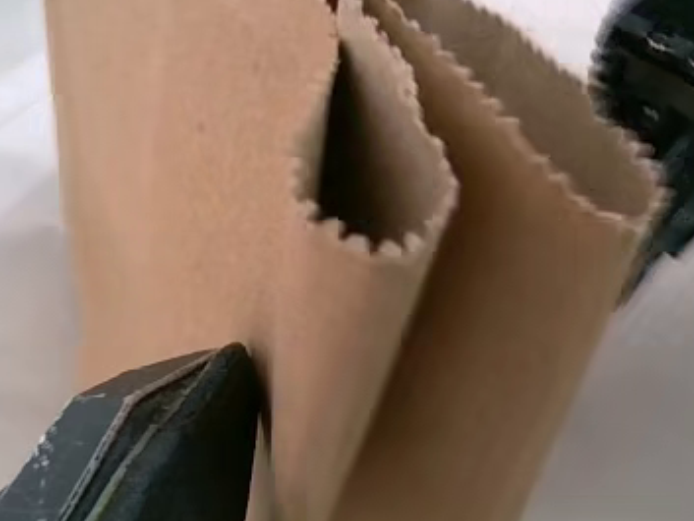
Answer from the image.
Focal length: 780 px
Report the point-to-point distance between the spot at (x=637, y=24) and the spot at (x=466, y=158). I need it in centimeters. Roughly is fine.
11 centimeters
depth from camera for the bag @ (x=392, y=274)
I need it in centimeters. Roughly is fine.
7 centimeters
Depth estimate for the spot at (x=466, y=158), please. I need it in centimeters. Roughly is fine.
8 centimeters
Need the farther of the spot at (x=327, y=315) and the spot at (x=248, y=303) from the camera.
The spot at (x=248, y=303)
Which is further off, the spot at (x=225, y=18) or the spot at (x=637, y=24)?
The spot at (x=637, y=24)
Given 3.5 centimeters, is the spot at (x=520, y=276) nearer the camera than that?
No
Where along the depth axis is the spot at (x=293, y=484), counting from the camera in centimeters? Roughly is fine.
9 centimeters
